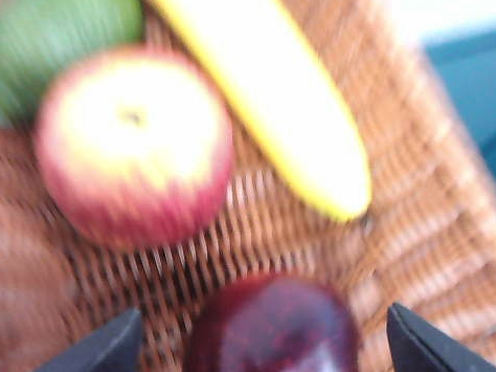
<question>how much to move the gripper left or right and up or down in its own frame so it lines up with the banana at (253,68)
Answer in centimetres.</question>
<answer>The alignment correction needed for the banana at (253,68) in the end effector's frame is 0.6 centimetres to the left and 5.5 centimetres up.</answer>
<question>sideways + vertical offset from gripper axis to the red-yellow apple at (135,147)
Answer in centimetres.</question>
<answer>Move 4.3 centimetres to the left and 3.5 centimetres up.</answer>
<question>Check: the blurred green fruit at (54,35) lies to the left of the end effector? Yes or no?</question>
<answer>Yes</answer>
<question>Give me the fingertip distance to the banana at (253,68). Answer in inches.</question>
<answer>4.4 inches.</answer>
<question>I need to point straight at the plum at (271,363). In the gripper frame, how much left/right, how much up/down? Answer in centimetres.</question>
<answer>The sideways and vertical offset from the gripper's axis to the plum at (271,363) is 0.1 centimetres to the right and 2.2 centimetres down.</answer>
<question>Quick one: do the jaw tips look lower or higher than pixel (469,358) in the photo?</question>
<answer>In the photo, the jaw tips appear higher than pixel (469,358).</answer>
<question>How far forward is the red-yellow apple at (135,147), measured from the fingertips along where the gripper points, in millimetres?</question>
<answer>Estimated 45 millimetres.</answer>
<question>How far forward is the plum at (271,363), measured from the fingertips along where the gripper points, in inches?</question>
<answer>Still 0.4 inches.</answer>
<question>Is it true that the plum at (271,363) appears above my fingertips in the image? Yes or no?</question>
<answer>No.</answer>
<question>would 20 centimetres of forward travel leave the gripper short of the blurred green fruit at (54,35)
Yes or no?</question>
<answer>No</answer>
